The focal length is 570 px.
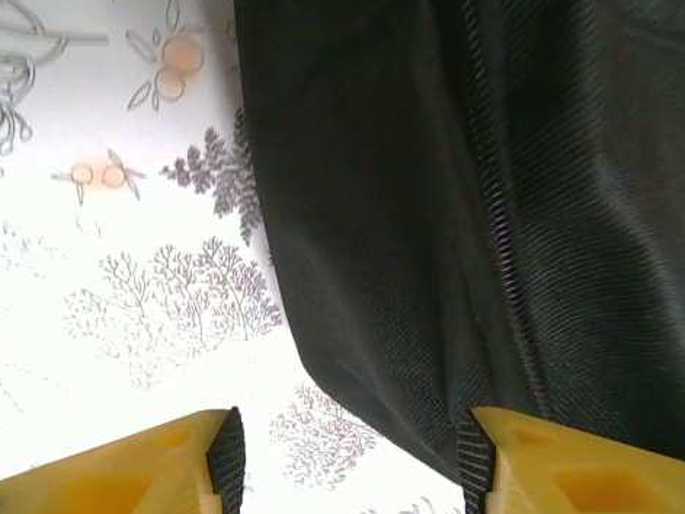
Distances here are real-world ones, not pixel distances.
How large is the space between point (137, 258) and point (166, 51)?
66mm

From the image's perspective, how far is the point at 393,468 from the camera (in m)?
0.28

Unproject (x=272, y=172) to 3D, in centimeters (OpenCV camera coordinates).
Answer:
(-2.2, -2.6, 17.6)

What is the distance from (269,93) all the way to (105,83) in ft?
0.16

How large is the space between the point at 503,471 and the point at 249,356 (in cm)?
15.4

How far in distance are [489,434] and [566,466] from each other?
0.01 metres

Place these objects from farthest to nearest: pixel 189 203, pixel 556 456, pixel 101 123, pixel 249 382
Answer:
pixel 249 382 > pixel 189 203 > pixel 101 123 > pixel 556 456

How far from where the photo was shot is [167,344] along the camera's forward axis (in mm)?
199

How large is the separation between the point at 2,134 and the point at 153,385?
0.10 metres

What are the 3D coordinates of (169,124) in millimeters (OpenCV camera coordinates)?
(-55, -42, 178)

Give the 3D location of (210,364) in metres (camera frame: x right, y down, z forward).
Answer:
(-0.049, 0.039, 0.210)

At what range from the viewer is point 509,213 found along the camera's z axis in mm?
132

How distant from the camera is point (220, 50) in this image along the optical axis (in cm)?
17.9

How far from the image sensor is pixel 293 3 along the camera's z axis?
0.16 metres

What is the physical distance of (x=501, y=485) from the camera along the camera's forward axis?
0.248 feet

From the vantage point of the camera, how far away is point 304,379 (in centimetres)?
23.4

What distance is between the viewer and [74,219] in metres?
0.17

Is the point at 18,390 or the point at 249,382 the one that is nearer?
the point at 18,390

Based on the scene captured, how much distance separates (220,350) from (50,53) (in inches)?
4.45

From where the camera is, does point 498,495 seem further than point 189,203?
No

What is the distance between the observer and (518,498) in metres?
0.07

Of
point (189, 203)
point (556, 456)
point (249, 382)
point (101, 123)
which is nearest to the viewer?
point (556, 456)
